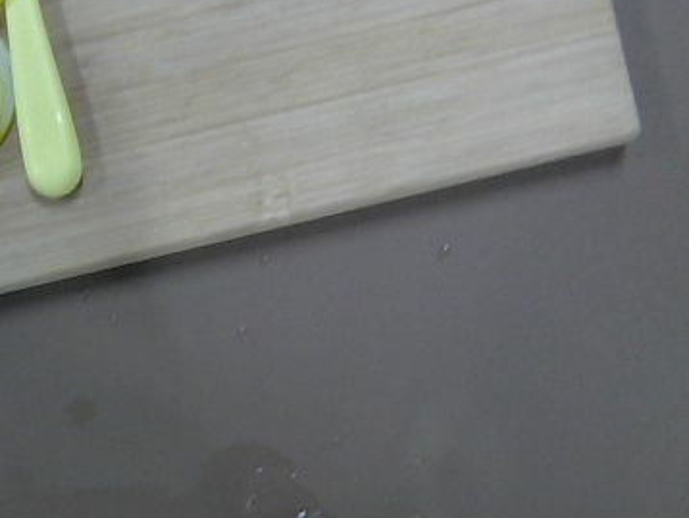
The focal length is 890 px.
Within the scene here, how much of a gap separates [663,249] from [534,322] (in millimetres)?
59

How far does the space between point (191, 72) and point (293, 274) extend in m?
0.089

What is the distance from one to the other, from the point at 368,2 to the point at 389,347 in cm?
13.6

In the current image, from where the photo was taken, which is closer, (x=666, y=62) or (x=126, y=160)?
(x=126, y=160)

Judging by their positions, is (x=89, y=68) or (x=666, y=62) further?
(x=666, y=62)

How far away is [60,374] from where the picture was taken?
0.357 m

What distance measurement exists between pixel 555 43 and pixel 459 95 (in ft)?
0.137

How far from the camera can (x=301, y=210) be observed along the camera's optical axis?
34.8 cm

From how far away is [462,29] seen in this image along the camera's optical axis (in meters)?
0.354

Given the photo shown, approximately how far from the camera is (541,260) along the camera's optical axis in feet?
1.203

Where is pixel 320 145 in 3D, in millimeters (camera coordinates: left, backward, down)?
(10, -350, -44)

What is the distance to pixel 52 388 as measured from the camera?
0.357 m

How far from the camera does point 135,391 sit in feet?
1.173

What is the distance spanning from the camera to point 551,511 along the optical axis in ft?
1.184

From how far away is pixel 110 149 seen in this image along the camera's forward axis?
346 mm

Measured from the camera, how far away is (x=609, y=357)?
36.5 cm

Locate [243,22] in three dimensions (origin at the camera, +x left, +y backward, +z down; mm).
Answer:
(40, -351, -92)

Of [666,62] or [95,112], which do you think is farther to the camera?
[666,62]

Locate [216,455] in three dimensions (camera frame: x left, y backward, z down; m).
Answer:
(0.052, -0.357, 0.080)

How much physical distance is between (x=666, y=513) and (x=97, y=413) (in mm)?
234

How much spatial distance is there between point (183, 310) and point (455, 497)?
13.4 cm
